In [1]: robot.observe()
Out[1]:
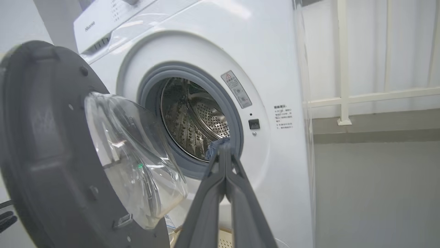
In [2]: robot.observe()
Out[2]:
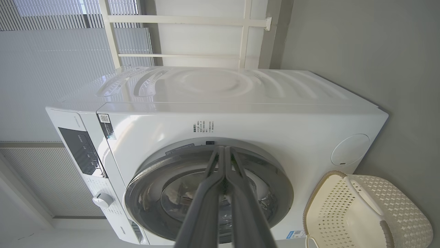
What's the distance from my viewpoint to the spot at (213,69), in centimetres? Around 60cm.
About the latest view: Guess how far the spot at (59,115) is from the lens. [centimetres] Around 34cm.
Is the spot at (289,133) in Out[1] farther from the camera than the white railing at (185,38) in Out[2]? No.
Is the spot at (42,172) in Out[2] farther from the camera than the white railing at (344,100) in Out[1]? Yes.
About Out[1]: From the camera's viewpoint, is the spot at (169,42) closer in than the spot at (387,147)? Yes.
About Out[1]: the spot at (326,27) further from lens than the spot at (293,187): Yes.
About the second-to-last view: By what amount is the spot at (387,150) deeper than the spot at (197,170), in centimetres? Around 29cm.
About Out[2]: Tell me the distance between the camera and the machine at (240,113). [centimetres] Around 36cm.
